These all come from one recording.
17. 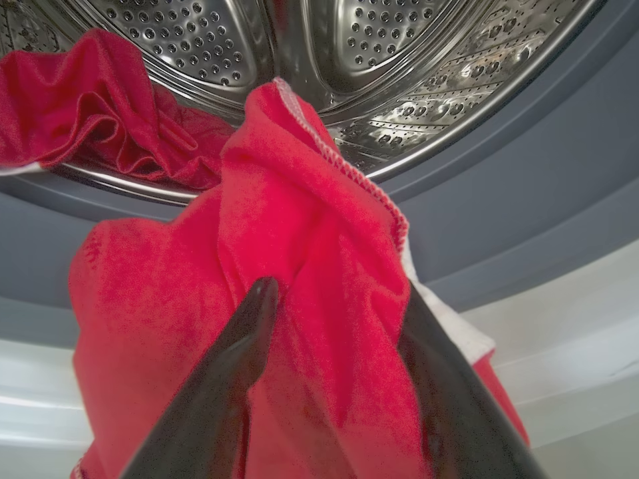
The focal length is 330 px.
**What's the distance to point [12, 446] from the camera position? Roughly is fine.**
148 mm

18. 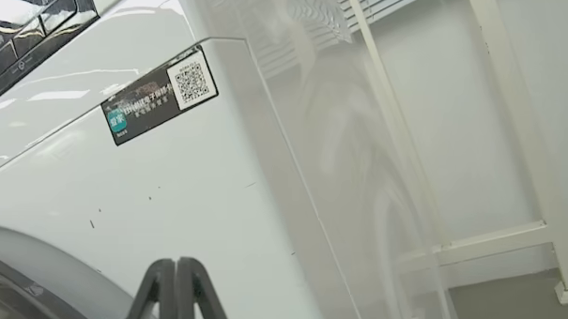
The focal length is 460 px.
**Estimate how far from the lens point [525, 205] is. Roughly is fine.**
1068 mm

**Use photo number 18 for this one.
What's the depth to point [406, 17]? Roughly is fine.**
1042 mm

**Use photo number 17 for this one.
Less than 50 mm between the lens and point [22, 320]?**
no

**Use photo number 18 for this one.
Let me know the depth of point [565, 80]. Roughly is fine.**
1023 mm

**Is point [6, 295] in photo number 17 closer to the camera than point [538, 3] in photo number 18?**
yes

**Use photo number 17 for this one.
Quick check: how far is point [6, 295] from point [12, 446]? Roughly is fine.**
90 mm

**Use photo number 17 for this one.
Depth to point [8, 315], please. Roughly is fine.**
113 mm

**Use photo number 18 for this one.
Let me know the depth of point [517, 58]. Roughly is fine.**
1027 mm

